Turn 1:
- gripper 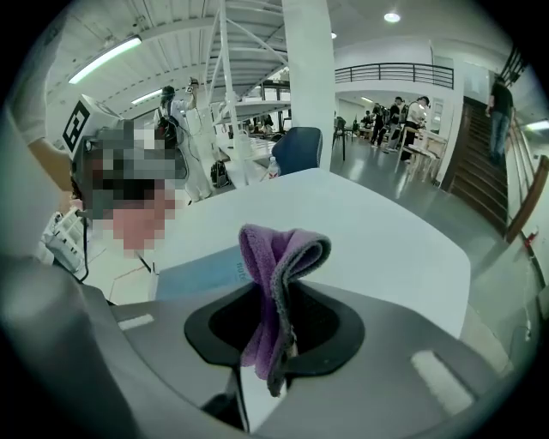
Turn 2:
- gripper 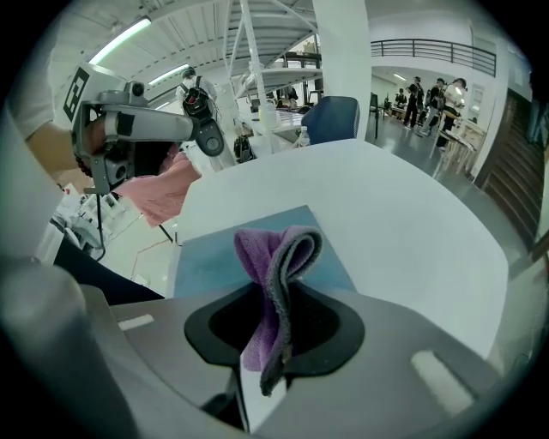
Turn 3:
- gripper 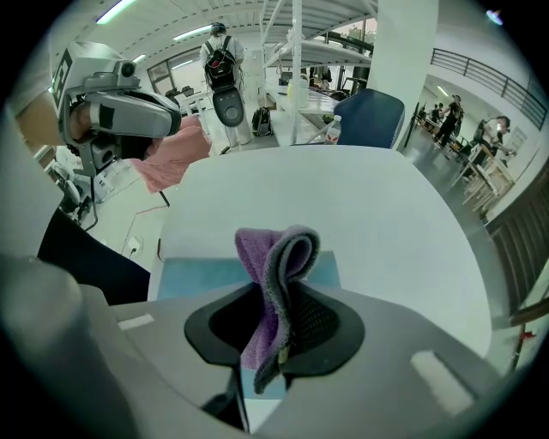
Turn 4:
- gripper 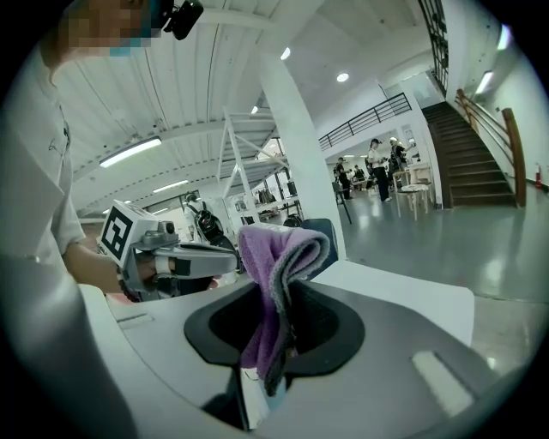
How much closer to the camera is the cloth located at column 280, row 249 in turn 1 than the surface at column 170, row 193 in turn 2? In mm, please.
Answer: 671
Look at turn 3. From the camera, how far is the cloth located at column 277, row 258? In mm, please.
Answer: 97
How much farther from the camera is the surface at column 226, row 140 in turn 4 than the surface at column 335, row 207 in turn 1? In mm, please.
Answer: 909
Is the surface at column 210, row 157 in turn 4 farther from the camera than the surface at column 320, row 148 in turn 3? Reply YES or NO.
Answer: YES.
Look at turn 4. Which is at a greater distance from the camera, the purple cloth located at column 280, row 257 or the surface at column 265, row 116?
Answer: surface at column 265, row 116
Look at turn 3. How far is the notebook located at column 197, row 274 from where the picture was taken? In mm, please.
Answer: 132
